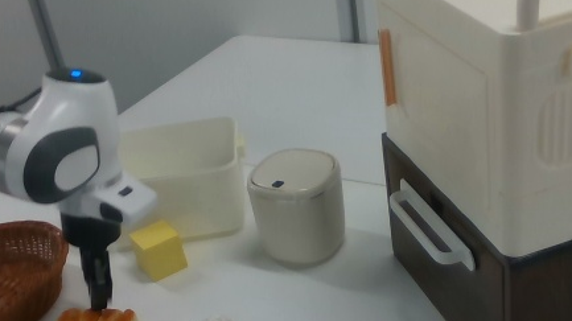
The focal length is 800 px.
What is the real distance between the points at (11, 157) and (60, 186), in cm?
6.0
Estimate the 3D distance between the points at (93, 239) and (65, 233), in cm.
4.0
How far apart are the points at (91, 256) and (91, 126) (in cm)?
19.4
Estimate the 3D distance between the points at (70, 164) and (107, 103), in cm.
9.8
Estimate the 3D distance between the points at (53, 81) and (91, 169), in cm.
11.0
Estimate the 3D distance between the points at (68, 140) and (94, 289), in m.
0.238
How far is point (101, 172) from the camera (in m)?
0.994
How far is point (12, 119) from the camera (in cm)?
90.8
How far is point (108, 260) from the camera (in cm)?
109.0
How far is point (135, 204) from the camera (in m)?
1.006
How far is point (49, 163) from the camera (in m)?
0.886
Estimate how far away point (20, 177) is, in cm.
88.1
